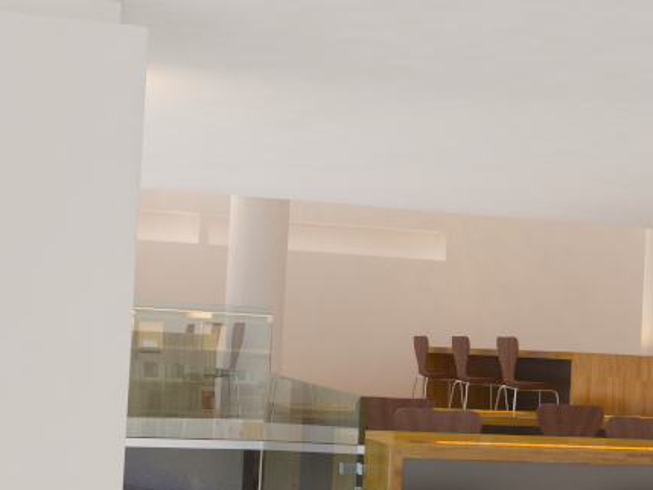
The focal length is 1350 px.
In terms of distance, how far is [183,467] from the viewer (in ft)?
26.0

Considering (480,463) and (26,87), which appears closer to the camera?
(26,87)

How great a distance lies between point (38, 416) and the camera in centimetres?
116

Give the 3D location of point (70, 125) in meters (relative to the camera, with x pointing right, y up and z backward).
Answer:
(-0.22, 0.10, -1.18)

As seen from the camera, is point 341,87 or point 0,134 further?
point 341,87

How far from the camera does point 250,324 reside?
7829mm

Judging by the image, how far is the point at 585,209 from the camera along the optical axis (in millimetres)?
2675

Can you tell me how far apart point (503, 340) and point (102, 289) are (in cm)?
786

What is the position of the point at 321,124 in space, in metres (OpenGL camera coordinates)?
(-0.01, 0.16, -1.83)

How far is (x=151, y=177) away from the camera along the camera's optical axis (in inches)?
100

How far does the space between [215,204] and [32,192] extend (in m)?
10.4

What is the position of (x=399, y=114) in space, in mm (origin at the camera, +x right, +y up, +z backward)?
(94, 165, -1727)

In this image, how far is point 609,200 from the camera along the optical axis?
2.50 meters

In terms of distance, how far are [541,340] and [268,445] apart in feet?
17.0

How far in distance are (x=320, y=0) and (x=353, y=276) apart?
10.6 m

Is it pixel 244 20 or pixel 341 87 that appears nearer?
pixel 244 20

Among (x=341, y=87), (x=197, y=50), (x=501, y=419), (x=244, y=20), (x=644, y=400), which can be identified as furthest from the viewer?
(x=644, y=400)

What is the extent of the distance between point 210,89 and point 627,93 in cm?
49

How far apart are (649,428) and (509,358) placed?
2883mm

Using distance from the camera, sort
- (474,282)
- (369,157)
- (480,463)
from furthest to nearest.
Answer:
(474,282) → (480,463) → (369,157)

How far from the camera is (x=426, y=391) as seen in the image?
1132cm

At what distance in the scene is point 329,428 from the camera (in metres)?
5.37

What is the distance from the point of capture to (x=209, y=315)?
25.5ft
